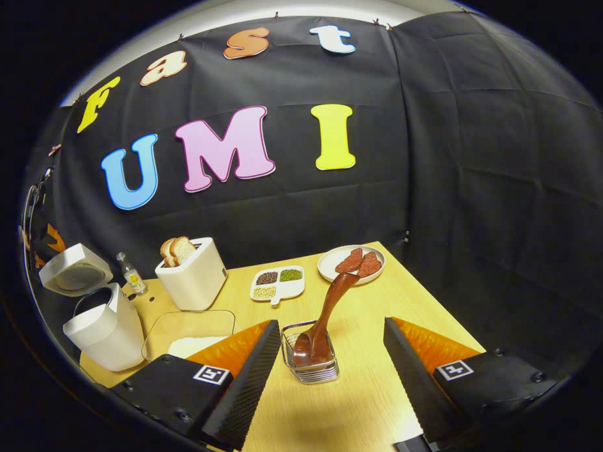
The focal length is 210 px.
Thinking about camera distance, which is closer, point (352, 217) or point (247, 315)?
point (247, 315)

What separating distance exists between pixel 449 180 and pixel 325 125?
1.855 feet

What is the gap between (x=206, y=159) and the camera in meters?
0.677

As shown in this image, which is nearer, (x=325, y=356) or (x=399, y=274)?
(x=325, y=356)

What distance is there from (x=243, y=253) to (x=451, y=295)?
958mm

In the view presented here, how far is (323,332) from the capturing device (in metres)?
0.263

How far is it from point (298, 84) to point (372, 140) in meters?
0.411

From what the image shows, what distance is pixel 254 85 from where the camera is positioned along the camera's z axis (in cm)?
62.0

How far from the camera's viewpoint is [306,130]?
0.716m

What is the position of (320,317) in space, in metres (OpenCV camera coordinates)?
(0.025, 0.153, 0.282)

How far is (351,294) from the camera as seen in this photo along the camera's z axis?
18.64 inches

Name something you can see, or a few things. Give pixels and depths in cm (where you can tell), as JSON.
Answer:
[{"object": "wooden table", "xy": [328, 408]}, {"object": "wire chopstick holder", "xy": [309, 371]}, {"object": "cooker", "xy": [106, 330]}, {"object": "wooden spoon", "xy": [331, 304], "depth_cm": 28.5}]

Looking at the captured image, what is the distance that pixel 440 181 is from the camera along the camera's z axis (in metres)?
0.726

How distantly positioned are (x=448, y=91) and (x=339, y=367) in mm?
1101

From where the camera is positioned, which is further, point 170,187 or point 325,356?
point 170,187

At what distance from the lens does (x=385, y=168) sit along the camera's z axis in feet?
2.697

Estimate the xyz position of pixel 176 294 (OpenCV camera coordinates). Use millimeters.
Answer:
(-345, 202, 465)

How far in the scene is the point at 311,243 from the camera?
2.793 ft
